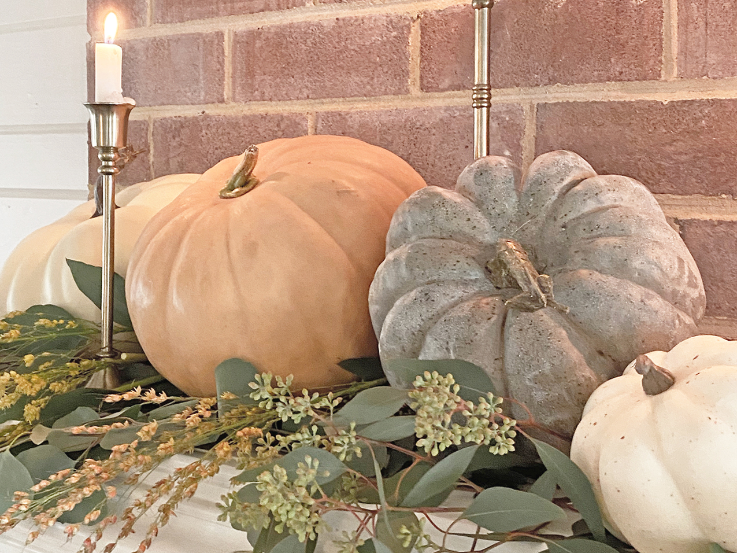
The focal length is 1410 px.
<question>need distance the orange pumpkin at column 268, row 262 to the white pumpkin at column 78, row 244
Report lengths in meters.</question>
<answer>~0.235 m</answer>
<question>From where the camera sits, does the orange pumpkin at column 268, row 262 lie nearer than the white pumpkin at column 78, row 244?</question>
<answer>yes</answer>
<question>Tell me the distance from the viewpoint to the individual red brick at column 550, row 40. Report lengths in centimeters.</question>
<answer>Maybe 107.5 cm.</answer>
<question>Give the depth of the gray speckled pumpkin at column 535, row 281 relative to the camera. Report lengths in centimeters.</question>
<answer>Somewhere near 83.0 cm.</answer>
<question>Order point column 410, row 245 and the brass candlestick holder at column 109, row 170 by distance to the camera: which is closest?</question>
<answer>Point column 410, row 245 is in front.</answer>
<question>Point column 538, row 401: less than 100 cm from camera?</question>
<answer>yes</answer>
